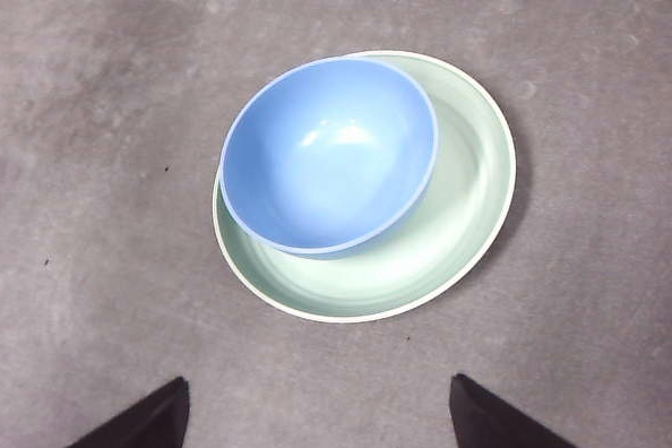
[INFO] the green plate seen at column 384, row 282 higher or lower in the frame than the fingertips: higher
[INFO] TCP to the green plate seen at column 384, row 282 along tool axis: 193 millimetres
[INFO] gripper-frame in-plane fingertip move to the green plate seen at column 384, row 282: right: 41 millimetres, down: 52 millimetres
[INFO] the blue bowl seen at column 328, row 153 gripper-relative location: right: 7 millimetres, up: 17 millimetres, forward: 274 millimetres
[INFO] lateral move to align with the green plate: right: 41 millimetres
